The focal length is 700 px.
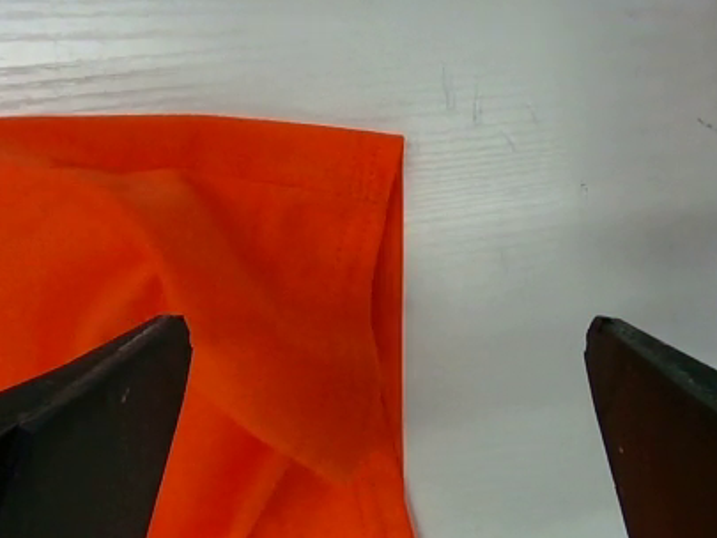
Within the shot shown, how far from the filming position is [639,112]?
0.25 metres

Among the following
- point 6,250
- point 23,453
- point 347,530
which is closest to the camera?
point 23,453

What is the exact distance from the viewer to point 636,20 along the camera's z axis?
24.2cm

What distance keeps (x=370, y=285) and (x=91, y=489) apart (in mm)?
144

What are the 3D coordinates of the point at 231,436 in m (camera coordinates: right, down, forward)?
(-0.042, 0.055, 0.235)

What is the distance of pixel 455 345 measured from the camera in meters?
0.25

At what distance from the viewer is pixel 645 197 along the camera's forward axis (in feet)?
0.83

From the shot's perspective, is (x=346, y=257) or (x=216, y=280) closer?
(x=216, y=280)

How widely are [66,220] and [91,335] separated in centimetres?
3.7

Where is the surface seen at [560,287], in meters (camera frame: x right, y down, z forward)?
(0.074, 0.007, 0.253)

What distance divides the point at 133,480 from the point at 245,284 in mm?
91

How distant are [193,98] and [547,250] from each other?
13.4 centimetres

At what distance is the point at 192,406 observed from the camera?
236 mm

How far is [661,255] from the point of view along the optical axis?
256mm

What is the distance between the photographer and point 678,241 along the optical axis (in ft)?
0.84

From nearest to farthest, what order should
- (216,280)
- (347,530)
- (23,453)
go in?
(23,453), (216,280), (347,530)

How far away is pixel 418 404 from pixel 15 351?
13.7cm

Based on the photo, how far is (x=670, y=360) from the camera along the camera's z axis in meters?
0.11

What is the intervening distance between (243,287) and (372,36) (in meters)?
0.10

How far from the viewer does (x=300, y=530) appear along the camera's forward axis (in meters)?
0.25

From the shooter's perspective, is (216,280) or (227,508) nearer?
(216,280)

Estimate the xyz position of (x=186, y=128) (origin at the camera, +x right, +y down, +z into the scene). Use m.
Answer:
(-0.056, -0.046, 0.228)

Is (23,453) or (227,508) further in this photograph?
(227,508)
